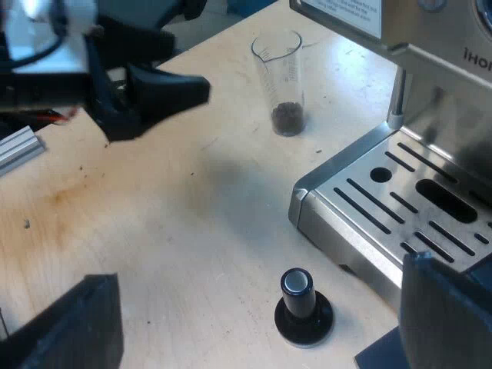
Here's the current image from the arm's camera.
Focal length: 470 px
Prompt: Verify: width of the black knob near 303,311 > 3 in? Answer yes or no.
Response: no

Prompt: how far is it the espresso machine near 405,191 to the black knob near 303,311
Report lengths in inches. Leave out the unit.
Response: 5.4

